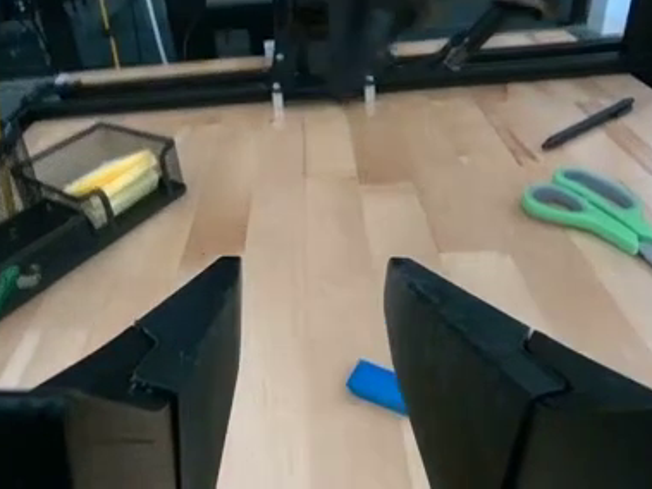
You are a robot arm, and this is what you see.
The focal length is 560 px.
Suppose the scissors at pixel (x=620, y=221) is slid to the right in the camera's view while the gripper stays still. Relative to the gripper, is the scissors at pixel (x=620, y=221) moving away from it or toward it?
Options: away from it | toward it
away from it

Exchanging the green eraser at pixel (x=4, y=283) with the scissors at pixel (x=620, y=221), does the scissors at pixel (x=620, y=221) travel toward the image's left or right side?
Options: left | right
left

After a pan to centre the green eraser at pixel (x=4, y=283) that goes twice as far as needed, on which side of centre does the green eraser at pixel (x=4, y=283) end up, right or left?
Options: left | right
right

